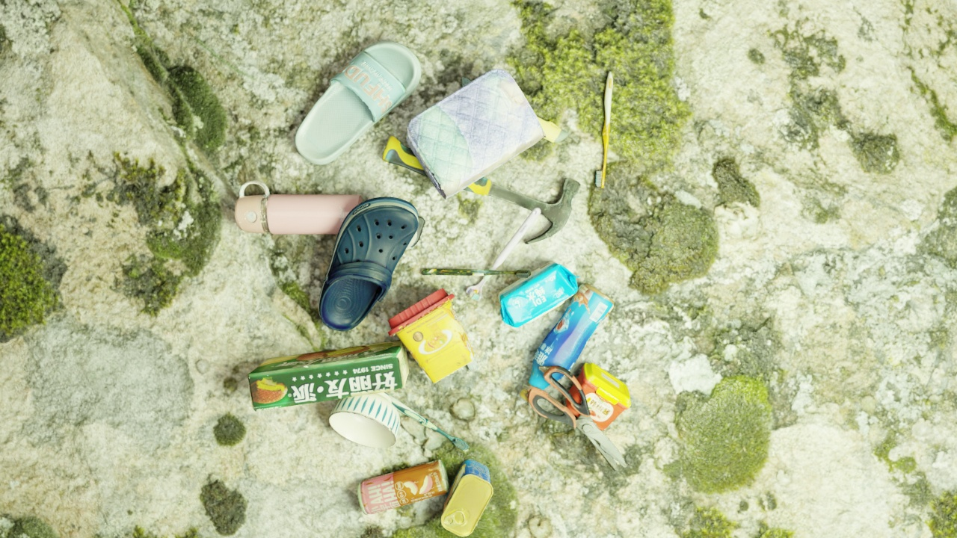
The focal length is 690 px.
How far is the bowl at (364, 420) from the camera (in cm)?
113.0
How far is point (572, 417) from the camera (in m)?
1.111
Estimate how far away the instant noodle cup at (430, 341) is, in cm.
110.4
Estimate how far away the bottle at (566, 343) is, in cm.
114.0
